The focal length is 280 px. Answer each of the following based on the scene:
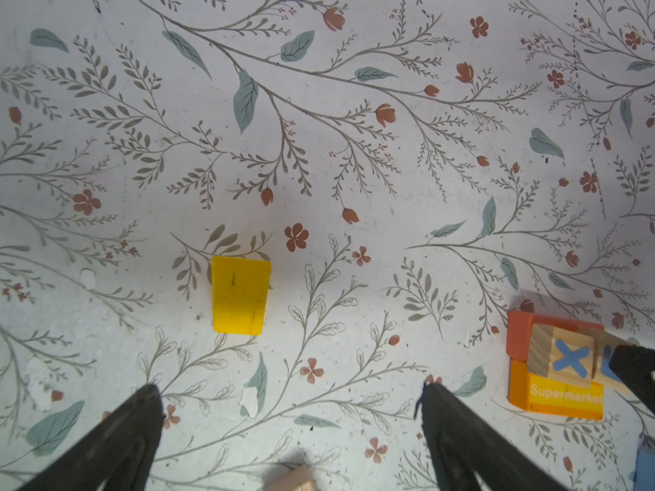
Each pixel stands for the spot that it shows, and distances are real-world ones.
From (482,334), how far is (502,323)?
0.72 inches

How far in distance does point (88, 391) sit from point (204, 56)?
0.673 feet

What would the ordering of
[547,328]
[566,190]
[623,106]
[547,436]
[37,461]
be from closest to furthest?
[37,461] → [547,328] → [547,436] → [566,190] → [623,106]

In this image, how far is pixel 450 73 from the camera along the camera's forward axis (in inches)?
8.66

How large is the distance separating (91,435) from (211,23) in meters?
0.219

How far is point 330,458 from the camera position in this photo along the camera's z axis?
0.569 ft

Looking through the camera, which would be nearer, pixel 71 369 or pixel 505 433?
pixel 71 369

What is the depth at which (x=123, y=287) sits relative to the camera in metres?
0.151

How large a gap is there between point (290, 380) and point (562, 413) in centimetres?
17.8

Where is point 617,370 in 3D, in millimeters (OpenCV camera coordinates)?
(162, 66, 178)

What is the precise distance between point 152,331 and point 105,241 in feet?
0.190

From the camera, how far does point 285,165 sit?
0.182 m

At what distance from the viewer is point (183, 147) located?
0.166 metres

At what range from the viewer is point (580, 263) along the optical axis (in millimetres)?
233

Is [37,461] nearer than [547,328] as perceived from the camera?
Yes

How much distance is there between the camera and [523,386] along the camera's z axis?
0.198 meters

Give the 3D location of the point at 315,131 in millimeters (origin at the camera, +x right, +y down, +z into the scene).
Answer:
(-10, -74, 189)

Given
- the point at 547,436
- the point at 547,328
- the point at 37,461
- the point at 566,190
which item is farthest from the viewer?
the point at 566,190

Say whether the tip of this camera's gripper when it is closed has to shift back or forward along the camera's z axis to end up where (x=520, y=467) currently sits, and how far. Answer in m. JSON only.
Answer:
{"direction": "back", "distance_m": 0.029}

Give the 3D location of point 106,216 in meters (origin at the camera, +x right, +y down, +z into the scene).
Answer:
(-0.133, -0.016, 0.151)

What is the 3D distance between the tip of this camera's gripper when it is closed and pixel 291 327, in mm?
81

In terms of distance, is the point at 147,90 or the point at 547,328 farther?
the point at 547,328

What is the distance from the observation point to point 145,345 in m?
0.151

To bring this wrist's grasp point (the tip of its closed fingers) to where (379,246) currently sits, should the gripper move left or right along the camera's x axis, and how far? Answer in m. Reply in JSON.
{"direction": "right", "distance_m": 0.046}

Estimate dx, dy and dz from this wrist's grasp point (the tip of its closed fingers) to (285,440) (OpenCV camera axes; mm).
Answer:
(-14, 62, 74)

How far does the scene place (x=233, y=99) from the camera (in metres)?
0.177

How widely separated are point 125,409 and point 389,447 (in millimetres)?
164
